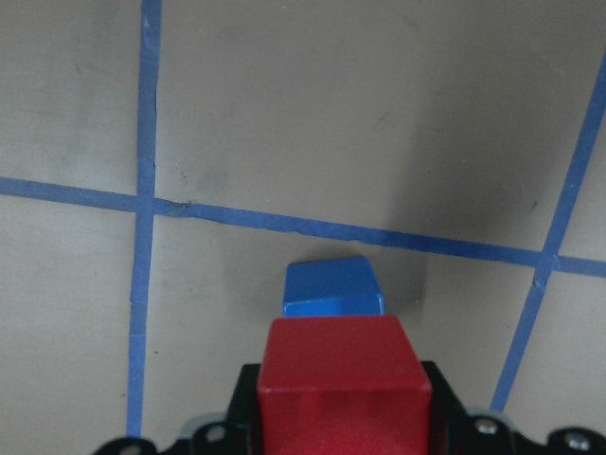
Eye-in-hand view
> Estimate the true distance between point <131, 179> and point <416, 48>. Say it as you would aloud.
seventeen centimetres
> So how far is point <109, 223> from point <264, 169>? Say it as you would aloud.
nine centimetres
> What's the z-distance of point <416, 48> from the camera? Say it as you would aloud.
twenty-two centimetres
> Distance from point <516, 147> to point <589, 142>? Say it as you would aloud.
four centimetres
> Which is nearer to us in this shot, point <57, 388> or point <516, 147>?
point <516, 147>
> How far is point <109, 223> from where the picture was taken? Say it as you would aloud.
twenty-five centimetres
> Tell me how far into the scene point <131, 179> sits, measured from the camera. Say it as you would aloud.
twenty-four centimetres
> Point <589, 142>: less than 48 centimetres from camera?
yes
